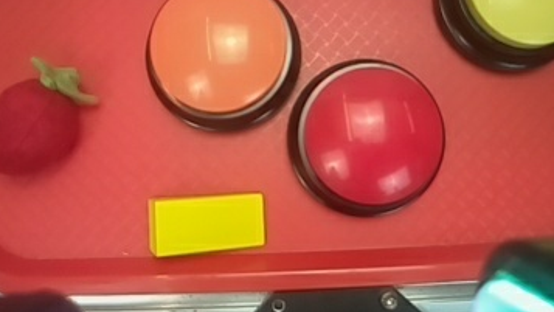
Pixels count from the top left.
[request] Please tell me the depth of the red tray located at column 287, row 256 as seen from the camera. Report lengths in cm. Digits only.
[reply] 28.6
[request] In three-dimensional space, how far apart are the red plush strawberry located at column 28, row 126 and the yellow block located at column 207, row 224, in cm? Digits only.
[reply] 10.5
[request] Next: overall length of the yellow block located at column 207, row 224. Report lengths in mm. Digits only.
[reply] 63
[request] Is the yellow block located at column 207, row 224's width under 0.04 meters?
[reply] Yes.
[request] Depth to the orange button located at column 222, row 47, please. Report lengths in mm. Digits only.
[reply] 261
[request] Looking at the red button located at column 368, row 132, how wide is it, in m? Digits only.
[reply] 0.082
